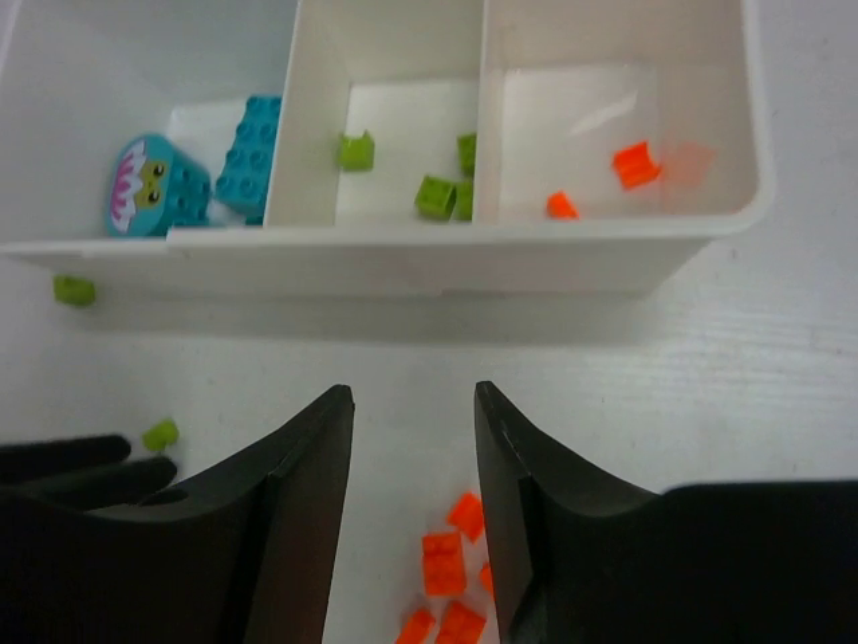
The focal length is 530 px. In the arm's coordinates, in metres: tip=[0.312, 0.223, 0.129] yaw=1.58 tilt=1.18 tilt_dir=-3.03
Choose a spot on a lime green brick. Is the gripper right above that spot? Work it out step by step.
Lime green brick: at (73, 291)
Where the gripper would land: (476, 430)
Error right in the image: about -0.229 m
Error up in the image: about 0.084 m
Image right, in the arm's axes = (cos(yaw), sin(yaw)) = (cos(1.58), sin(1.58)) = (-0.009, 1.000)
Image up, in the arm's axes = (-sin(yaw), cos(yaw)) = (-1.000, -0.009)
Move = error right * image right + error up * image up = -0.229 * (-0.009, 1.000) + 0.084 * (-1.000, -0.009) = (-0.082, -0.230) m
New position = tip + move = (0.312, 0.223) + (-0.082, -0.230) = (0.230, -0.007) m
Distance to move = sqrt((-0.082)^2 + (-0.230)^2) = 0.244 m
Lined up (within 0.02 m)? 0.244 >= 0.02, so no
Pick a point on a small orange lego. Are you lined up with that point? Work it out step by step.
Small orange lego: at (445, 580)
Where the gripper would land: (476, 430)
Error right in the image: about -0.015 m
Error up in the image: about -0.063 m
Image right, in the arm's axes = (cos(yaw), sin(yaw)) = (cos(1.58), sin(1.58)) = (-0.009, 1.000)
Image up, in the arm's axes = (-sin(yaw), cos(yaw)) = (-1.000, -0.009)
Move = error right * image right + error up * image up = -0.015 * (-0.009, 1.000) + (-0.063) * (-1.000, -0.009) = (0.063, -0.014) m
New position = tip + move = (0.312, 0.223) + (0.063, -0.014) = (0.375, 0.209) m
Distance to move = sqrt(0.063^2 + (-0.014)^2) = 0.065 m
Lined up (within 0.02 m)? 0.065 >= 0.02, so no
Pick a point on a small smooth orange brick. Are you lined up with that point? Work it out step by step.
Small smooth orange brick: at (421, 623)
Where the gripper would land: (476, 430)
Error right in the image: about -0.026 m
Error up in the image: about -0.081 m
Image right, in the arm's axes = (cos(yaw), sin(yaw)) = (cos(1.58), sin(1.58)) = (-0.009, 1.000)
Image up, in the arm's axes = (-sin(yaw), cos(yaw)) = (-1.000, -0.009)
Move = error right * image right + error up * image up = -0.026 * (-0.009, 1.000) + (-0.081) * (-1.000, -0.009) = (0.081, -0.025) m
New position = tip + move = (0.312, 0.223) + (0.081, -0.025) = (0.393, 0.198) m
Distance to move = sqrt(0.081^2 + (-0.025)^2) = 0.085 m
Lined up (within 0.02 m)? 0.085 >= 0.02, so no
